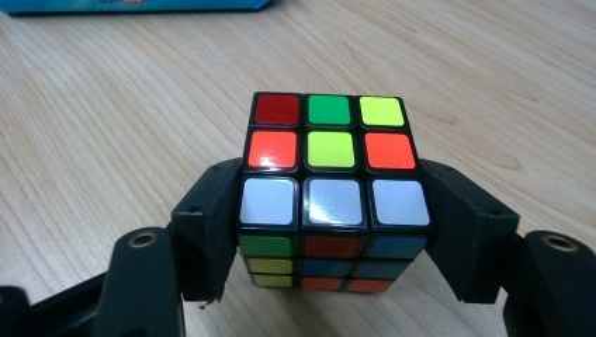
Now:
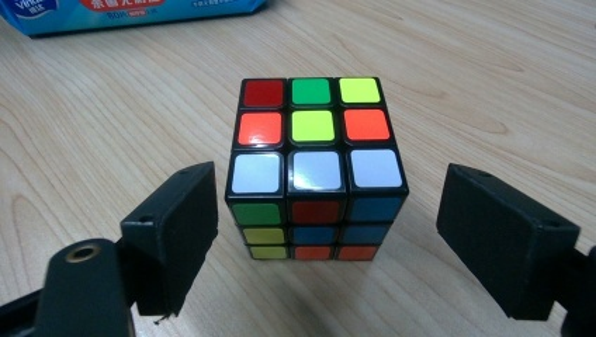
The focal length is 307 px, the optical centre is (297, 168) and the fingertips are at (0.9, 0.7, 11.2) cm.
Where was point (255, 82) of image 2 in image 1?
[268, 96]
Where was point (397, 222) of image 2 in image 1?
[417, 260]
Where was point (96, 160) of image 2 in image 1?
[77, 168]
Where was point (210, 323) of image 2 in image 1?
out of view
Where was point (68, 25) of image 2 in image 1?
[53, 6]
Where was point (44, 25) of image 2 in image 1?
[26, 3]
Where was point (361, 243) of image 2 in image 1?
[375, 277]
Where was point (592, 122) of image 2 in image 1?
out of view
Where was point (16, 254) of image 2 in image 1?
out of view
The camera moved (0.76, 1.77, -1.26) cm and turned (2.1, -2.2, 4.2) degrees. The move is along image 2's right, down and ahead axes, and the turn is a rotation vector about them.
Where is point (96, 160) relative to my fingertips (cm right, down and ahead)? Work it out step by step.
Match in image 1: (77, 168)
Lens distortion: small
With the camera's turn undone = (77, 168) rotated by (-2.1, 2.2, -4.2) degrees = (95, 194)
Disparity in y = 194 - 160 = 34 px
Pixels from centre = 194 - 168 = 26 px
Depth = (focal length * move down - pixels from centre * move ahead) / disparity = (307 * 1.77 - 26 * (-1.26)) / 34 = (543.39 - (-32.76)) / 34 = 576.15 / 34 = 16.9 cm
Right of the camera = (x - centre x) * depth / focal length = (96 - 297) * 16.9 / 307 = -11.1 cm
Down from the camera = (y - centre y) * depth / focal length = (160 - 168) * 16.9 / 307 = -0.4 cm
Offset = (right, down, depth) - fingertips = (-11.1, -0.4, 16.9) - (0.9, 0.7, 11.2) = (-12.0, -1.1, 5.7) cm
Between the fingers? no
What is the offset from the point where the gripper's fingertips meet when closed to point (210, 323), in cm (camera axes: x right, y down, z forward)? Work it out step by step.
Match in image 1: out of view, so can't triangulate
Estimated depth ≈ 12.1 cm
Right of the camera = (x - centre x) * depth / focal length = (210 - 297) * 12.1 / 307 = -3.4 cm
Down from the camera = (y - centre y) * depth / focal length = (323 - 168) * 12.1 / 307 = 6.1 cm
Offset = (right, down, depth) - fingertips = (-3.4, 6.1, 12.1) - (0.9, 0.7, 11.2) = (-4.3, 5.4, 0.9) cm
Between the fingers? no
